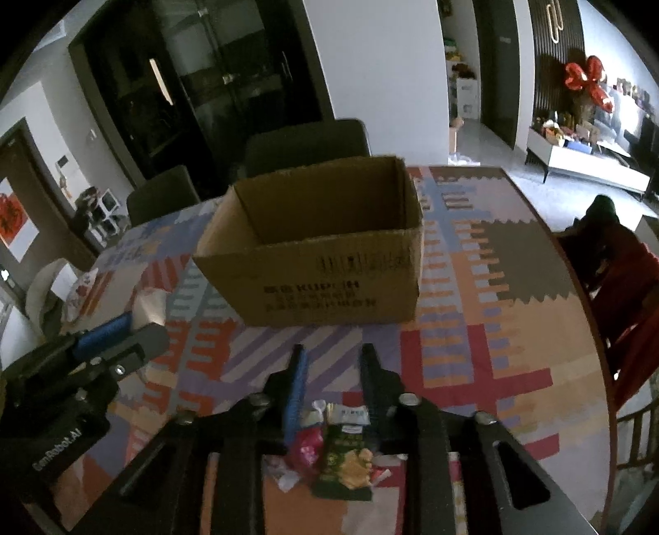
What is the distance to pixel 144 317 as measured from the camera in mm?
123

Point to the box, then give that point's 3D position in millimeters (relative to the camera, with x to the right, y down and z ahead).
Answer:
(313, 284), at (-20, 1, 256)

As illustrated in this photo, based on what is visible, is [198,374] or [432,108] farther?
[432,108]

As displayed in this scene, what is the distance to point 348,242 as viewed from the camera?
0.21m

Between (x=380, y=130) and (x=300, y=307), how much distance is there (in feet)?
3.96

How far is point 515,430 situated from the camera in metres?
0.19

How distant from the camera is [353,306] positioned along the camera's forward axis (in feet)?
0.93

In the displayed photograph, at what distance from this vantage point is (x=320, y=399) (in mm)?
266

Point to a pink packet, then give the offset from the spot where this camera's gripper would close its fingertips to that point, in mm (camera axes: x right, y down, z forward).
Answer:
(305,449), offset (-28, 124, 78)

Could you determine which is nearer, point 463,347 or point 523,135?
point 463,347

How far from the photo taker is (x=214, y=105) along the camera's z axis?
1.10 metres

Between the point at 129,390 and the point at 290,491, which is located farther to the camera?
the point at 129,390

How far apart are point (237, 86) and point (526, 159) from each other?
244.7 centimetres

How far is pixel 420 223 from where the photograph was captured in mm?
196

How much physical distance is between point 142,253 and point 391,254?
0.73 metres

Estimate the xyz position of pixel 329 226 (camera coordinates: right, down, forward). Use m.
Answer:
(-0.005, -0.084, 0.372)

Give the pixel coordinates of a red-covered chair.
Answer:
[626,288]

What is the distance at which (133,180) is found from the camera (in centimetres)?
134.5

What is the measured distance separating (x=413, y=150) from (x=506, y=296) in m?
1.19

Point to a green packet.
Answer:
(344, 461)

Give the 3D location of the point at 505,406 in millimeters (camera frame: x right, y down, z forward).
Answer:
(194, 138, 212)
